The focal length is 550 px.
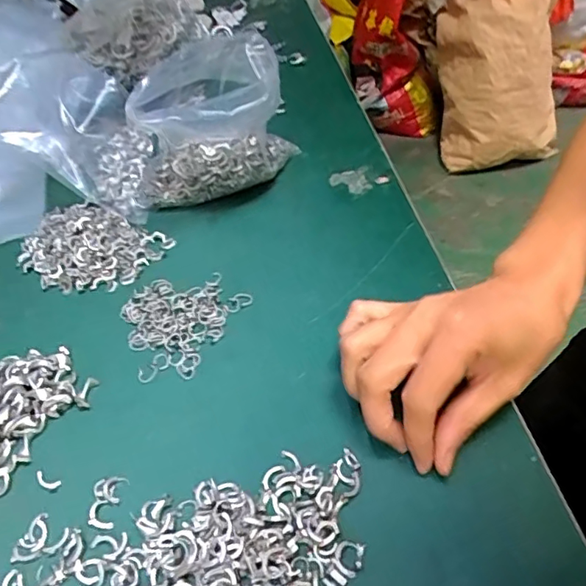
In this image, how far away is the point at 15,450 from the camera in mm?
300

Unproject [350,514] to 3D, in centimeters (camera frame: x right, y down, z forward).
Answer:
(2.7, 10.5, 25.9)

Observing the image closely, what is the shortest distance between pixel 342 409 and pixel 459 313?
0.087 m

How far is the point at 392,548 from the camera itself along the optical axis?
0.249 m

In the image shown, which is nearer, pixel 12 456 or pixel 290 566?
pixel 290 566

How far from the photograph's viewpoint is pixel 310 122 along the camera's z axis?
1.611 ft

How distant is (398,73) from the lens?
1.665 meters

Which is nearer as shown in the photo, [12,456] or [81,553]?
[81,553]

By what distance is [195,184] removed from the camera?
1.358ft

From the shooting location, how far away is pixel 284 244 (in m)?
0.391

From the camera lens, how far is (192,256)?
1.280 feet

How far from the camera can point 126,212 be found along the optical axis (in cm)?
43.1

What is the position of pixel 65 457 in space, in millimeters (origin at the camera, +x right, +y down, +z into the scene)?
(-122, 89, 294)

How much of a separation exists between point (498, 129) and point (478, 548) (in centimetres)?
150.2

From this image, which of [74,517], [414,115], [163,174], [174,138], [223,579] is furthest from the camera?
[414,115]

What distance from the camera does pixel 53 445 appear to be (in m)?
0.299

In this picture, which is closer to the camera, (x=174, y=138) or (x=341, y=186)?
(x=174, y=138)

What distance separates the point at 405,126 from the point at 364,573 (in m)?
1.718

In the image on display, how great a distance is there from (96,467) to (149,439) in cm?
3.0

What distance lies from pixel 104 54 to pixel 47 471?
377 mm

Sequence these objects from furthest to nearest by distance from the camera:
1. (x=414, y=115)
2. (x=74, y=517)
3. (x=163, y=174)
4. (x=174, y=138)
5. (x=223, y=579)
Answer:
(x=414, y=115) > (x=163, y=174) > (x=174, y=138) > (x=74, y=517) > (x=223, y=579)

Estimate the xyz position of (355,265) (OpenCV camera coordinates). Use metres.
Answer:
(0.043, -0.019, 0.372)

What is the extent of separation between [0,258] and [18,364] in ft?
0.404
